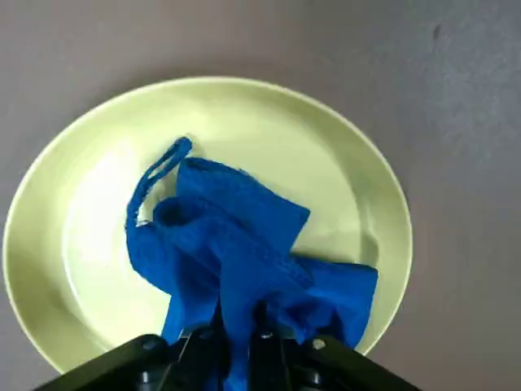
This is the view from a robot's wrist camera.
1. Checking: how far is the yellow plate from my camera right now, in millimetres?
158 millimeters.
